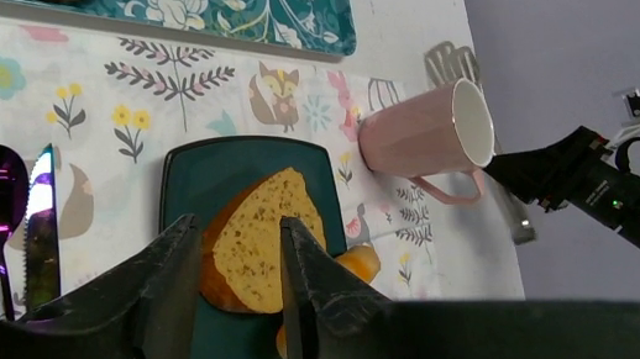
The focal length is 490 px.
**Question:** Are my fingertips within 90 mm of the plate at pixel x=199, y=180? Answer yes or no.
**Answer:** no

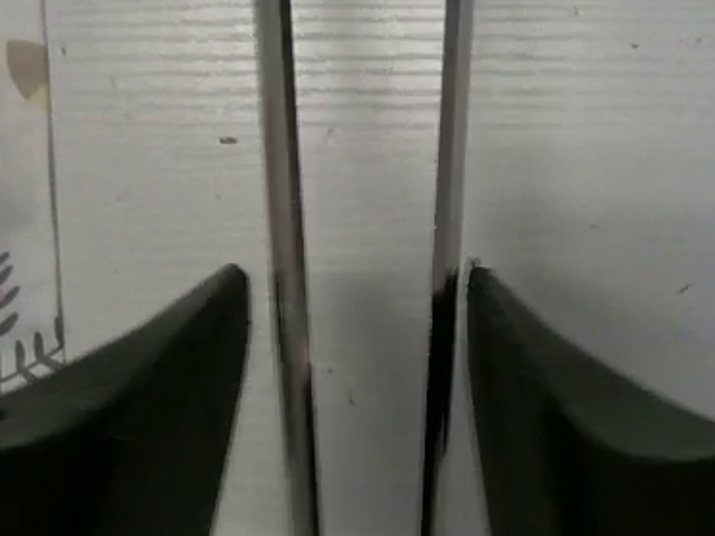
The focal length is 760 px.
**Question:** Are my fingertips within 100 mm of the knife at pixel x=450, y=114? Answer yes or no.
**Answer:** yes

